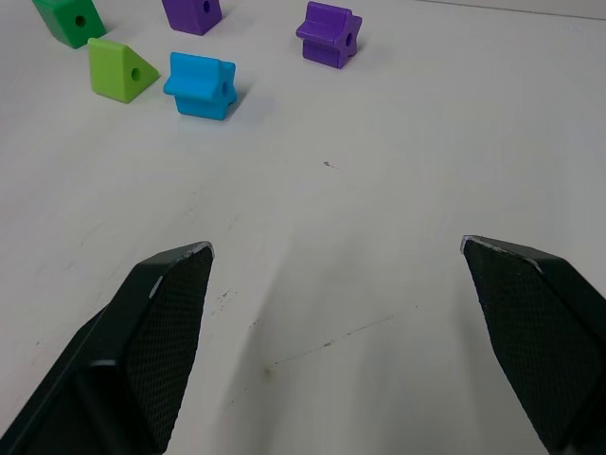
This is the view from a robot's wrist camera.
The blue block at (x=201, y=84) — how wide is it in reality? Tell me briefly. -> roughly 3.7 cm
